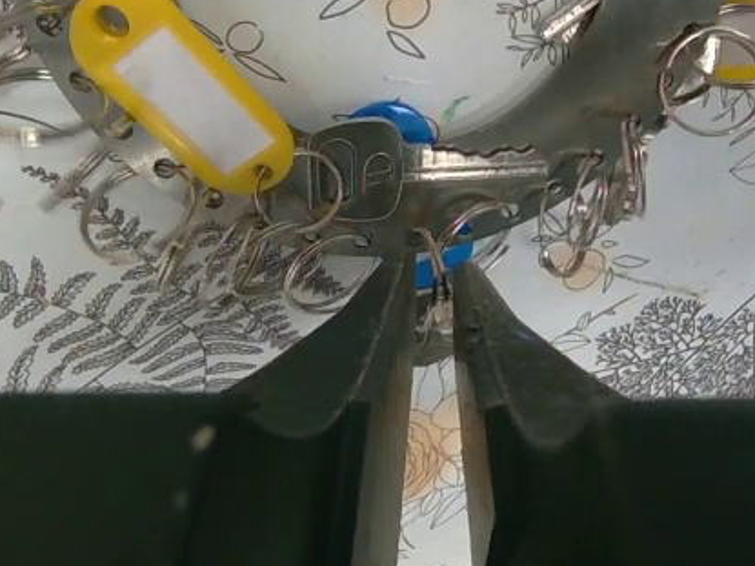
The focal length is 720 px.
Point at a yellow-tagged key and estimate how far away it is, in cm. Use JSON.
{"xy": [139, 48], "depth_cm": 12.9}
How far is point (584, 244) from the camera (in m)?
0.18
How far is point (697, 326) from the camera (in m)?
0.21
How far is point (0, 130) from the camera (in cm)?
13.5
